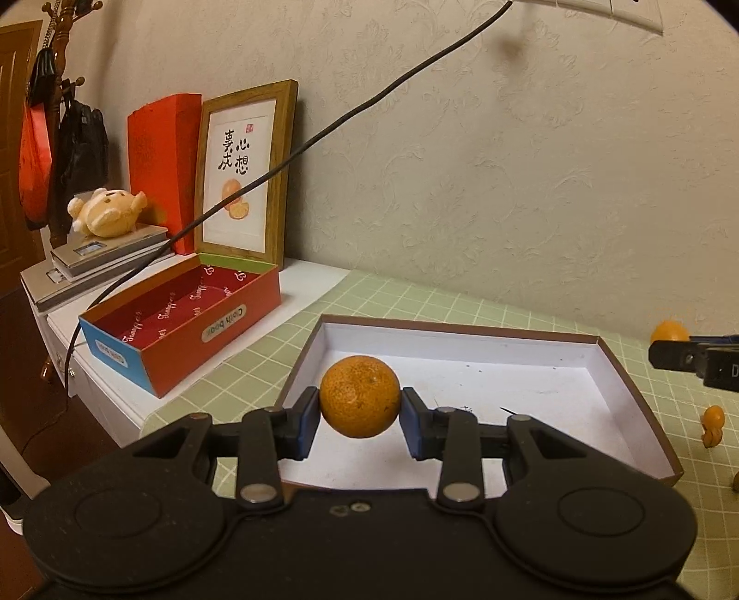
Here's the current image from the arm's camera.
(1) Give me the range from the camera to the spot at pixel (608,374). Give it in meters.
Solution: 0.30 m
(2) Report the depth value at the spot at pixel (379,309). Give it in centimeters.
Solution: 47 cm
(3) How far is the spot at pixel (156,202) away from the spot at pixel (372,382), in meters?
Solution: 0.78 m
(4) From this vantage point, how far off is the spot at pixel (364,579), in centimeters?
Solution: 4 cm
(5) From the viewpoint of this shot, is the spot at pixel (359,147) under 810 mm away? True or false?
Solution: True
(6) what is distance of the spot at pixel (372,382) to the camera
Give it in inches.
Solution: 6 in
